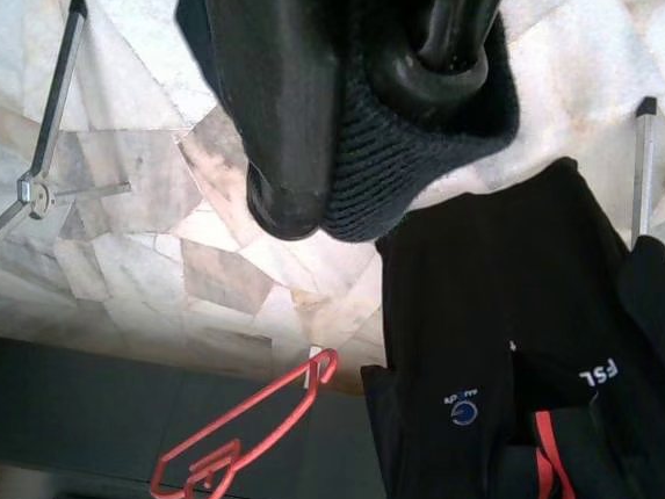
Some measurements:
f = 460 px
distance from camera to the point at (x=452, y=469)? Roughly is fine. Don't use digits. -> fifty-six centimetres
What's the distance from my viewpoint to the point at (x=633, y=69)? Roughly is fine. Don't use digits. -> eighty-three centimetres
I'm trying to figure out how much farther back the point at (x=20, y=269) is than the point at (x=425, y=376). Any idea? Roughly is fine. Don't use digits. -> seventy-one centimetres
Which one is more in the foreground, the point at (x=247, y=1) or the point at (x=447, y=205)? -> the point at (x=247, y=1)
